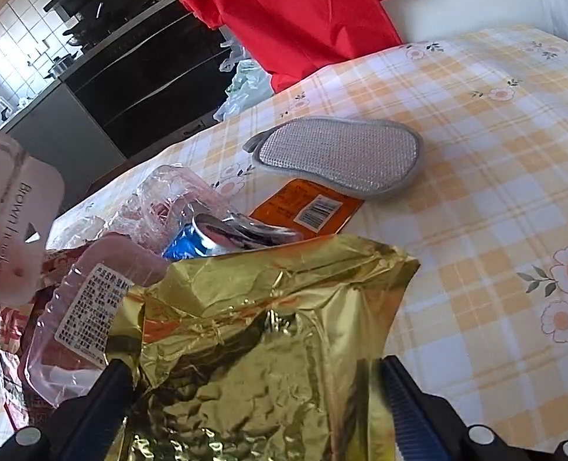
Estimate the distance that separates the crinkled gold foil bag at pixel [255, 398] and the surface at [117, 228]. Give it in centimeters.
Best guess: 25 cm.
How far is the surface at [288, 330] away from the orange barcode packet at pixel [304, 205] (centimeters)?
About 20 cm.
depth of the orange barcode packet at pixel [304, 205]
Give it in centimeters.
30 cm, roughly.
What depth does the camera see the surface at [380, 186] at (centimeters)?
It's 27 cm away.
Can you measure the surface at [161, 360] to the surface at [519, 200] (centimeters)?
Just about 25 cm.
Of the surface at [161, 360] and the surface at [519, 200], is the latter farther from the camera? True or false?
True
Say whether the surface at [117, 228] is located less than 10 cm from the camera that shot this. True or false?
False
